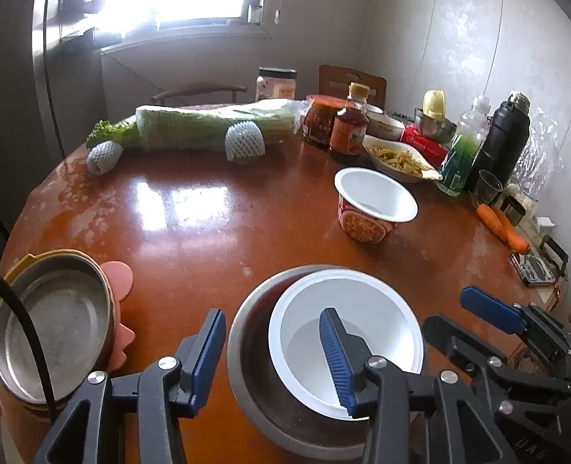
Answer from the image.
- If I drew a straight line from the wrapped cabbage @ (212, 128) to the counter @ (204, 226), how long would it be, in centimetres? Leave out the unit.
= 19.2
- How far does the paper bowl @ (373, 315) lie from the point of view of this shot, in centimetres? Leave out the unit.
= 18.1
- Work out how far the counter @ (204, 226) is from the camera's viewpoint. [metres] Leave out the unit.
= 0.279
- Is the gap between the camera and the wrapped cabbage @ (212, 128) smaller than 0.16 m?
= No.
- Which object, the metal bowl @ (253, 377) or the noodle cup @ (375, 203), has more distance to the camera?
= noodle cup
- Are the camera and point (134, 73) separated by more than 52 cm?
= Yes.
